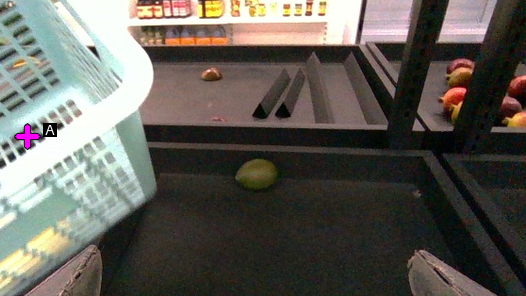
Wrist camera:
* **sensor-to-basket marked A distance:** 45 cm
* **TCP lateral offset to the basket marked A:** 25 cm left
